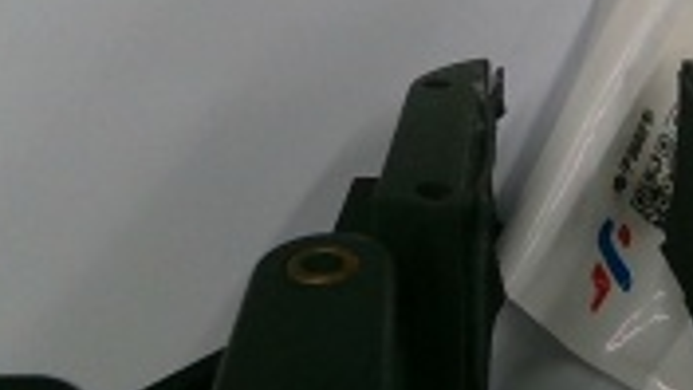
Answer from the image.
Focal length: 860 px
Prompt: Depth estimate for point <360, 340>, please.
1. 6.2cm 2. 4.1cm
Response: 1.

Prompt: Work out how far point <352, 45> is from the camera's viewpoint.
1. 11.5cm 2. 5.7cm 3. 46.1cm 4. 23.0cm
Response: 1.

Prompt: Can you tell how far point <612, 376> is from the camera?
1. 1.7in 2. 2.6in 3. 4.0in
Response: 3.

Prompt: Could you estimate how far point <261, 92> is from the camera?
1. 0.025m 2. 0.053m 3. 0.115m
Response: 3.

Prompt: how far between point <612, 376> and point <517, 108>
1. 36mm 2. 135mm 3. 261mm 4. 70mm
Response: 1.

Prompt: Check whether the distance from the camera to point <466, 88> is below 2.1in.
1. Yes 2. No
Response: 2.

